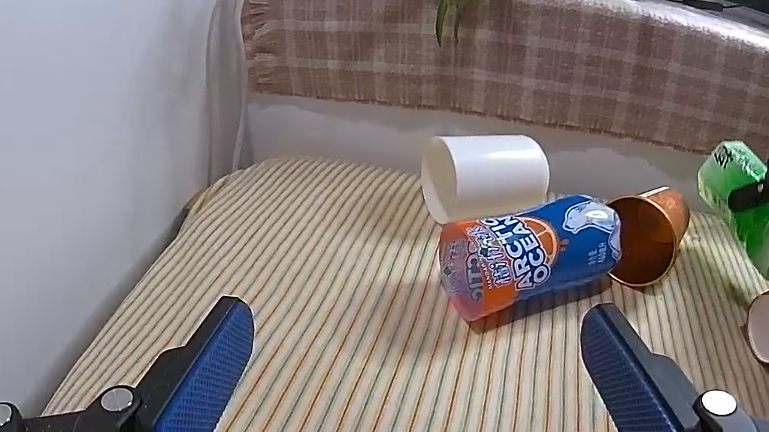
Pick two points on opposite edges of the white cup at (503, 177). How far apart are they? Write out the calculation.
Actual size ≈ 11.1 cm
Opposite edges: (421, 181), (549, 176)
Size in pixels = sqrt((549 - 421)^2 + (181 - 176)^2) = 128 px
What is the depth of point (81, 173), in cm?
28.2
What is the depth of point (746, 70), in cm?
36.5
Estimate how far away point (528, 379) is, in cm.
25.4
